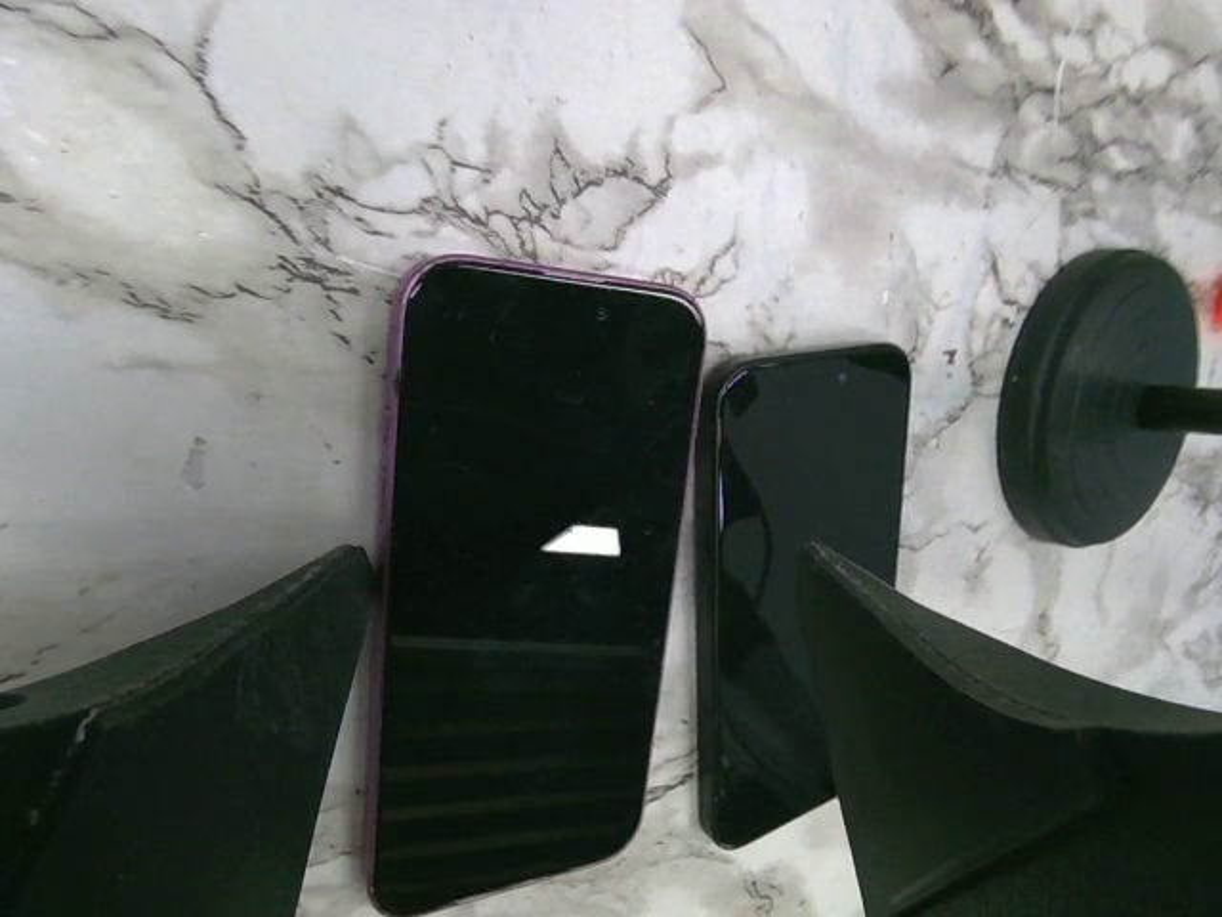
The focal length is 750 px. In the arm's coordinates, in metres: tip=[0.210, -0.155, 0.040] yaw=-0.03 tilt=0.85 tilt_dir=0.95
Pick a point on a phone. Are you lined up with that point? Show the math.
Phone: at (804, 430)
Spot straight below the gripper: (539, 539)
Error right in the image ≈ 0.078 m
Error up in the image ≈ 0.017 m
Image right, in the arm's axes = (cos(yaw), sin(yaw)) = (cos(-0.03), sin(-0.03)) = (1.000, -0.030)
Image up, in the arm's axes = (-sin(yaw), cos(yaw)) = (0.030, 1.000)
Move = error right · image right + error up · image up = 0.078 · (1.000, -0.030) + 0.017 · (0.030, 1.000) = (0.079, 0.015) m
Target = tip + move = (0.210, -0.155) + (0.079, 0.015) = (0.289, -0.140) m
Length of the move = √(0.079² + 0.015²) = 0.080 m
Lined up (within 0.02 m)? 0.080 ≥ 0.02, so no
